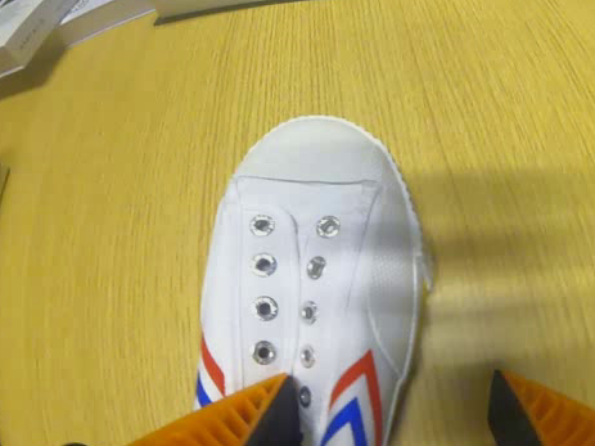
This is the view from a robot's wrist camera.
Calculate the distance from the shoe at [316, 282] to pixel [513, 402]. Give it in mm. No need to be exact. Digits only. 83
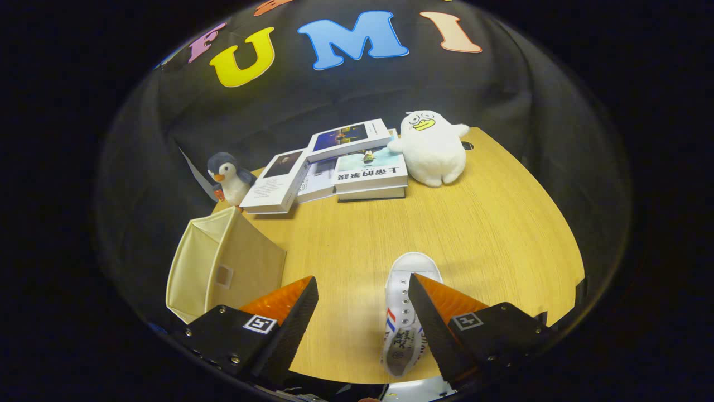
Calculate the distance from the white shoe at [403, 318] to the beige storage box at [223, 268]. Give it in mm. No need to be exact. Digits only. 264
